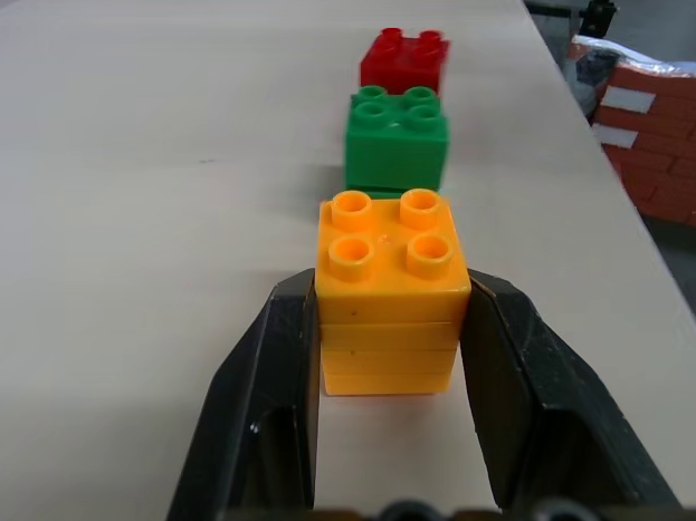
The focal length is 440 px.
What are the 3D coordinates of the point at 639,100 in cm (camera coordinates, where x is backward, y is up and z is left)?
(-100.2, 36.9, -67.2)

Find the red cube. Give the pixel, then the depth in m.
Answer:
(406, 59), 0.167 m

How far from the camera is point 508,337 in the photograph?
72 mm

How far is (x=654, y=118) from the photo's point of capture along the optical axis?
101.3 centimetres

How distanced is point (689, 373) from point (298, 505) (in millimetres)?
107

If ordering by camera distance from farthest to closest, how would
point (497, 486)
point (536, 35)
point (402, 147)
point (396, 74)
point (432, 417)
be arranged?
point (536, 35), point (396, 74), point (402, 147), point (432, 417), point (497, 486)

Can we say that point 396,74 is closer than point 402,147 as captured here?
No

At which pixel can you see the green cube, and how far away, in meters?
(396,136), 0.126 meters

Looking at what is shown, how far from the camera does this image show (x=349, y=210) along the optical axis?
0.347ft

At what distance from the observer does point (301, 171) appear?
17.5 centimetres

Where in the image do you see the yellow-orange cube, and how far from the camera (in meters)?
(389,287), 0.087 meters

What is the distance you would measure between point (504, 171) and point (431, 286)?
0.356ft

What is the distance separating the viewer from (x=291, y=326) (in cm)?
7.6

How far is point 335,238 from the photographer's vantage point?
98 mm

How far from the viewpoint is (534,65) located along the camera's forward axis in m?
0.25

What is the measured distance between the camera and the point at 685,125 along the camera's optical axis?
0.98 m

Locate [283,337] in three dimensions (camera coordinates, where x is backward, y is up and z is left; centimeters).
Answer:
(-7.3, -1.3, 1.1)

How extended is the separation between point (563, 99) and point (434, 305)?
0.18 m

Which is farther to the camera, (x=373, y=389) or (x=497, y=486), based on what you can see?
(x=373, y=389)
